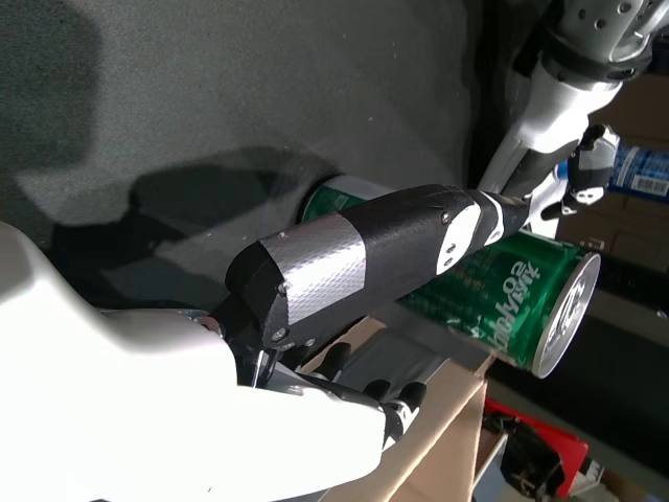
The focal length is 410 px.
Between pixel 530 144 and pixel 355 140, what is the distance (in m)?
0.138

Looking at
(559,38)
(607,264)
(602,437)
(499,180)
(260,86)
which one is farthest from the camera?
(602,437)

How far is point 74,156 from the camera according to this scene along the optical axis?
0.134 metres

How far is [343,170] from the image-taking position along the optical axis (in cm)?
22.9

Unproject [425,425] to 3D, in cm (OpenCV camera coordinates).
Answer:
(4.7, 9.2, 21.9)

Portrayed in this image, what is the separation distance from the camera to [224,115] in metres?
0.167

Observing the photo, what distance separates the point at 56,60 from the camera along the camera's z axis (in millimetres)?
122

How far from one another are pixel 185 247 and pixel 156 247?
0.013 meters

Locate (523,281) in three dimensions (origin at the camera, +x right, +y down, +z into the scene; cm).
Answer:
(6.8, 1.0, 15.0)

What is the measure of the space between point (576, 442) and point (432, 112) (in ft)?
6.232

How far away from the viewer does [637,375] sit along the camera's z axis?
8.330 feet

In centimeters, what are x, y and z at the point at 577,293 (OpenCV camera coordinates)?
(9.1, 1.5, 15.4)

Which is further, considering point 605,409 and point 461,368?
point 605,409

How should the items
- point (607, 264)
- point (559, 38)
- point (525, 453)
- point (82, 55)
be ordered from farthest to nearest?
point (525, 453)
point (607, 264)
point (559, 38)
point (82, 55)

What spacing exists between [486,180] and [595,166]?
81 millimetres

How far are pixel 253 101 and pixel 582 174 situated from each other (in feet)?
0.896

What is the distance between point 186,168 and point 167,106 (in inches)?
0.97

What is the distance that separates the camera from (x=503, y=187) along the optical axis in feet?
1.060

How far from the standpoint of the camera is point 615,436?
268.6 centimetres

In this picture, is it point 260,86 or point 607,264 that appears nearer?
point 260,86

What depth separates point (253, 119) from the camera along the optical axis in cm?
17.7

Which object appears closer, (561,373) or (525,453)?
(525,453)

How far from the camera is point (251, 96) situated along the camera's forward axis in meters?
0.173
